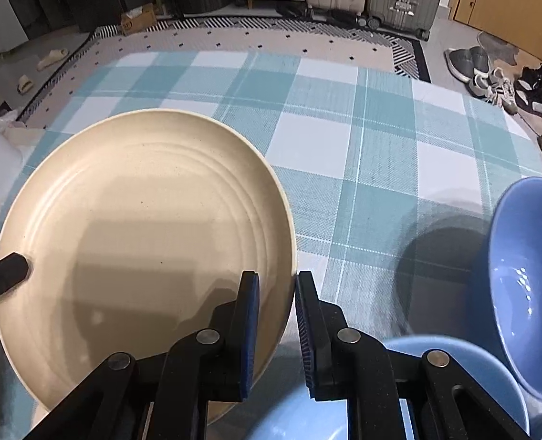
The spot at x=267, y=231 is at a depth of 166 mm.
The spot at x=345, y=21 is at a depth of 1250 mm.
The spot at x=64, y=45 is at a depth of 1500 mm.
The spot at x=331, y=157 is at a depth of 289 mm.
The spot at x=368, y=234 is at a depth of 249 mm.
